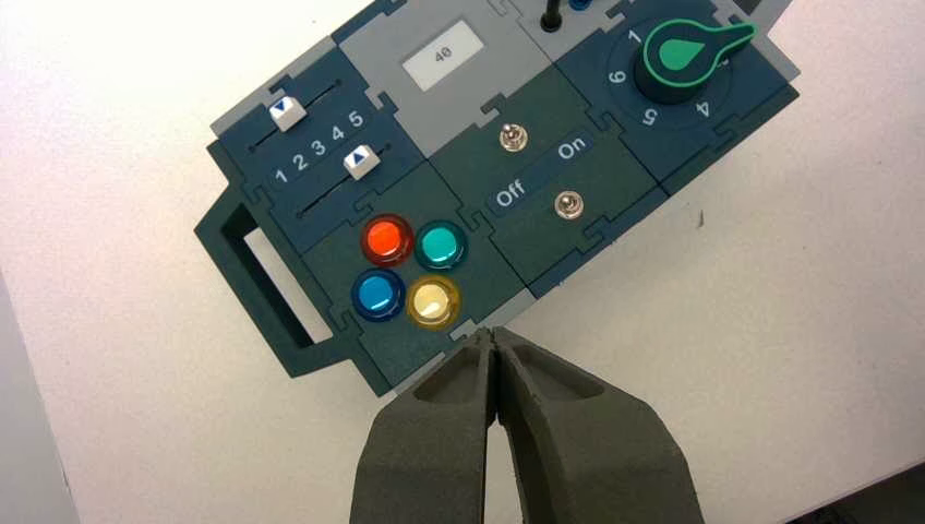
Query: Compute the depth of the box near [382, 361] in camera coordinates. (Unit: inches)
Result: 10.5 inches or so.
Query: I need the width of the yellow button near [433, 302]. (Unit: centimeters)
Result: Somewhere near 2.9 centimeters.
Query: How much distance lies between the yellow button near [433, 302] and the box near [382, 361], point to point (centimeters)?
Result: roughly 4.5 centimeters
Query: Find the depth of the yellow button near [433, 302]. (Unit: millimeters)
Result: The camera is 263 millimeters from the yellow button near [433, 302].
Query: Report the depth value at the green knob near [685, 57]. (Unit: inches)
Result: It's 10.2 inches away.
